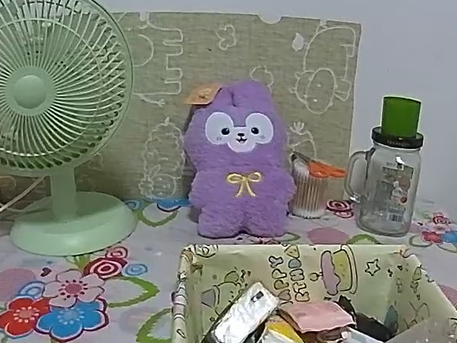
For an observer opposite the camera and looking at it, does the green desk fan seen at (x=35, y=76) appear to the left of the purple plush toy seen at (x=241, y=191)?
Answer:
no
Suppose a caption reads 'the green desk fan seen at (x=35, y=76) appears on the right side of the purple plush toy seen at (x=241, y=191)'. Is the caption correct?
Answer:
no
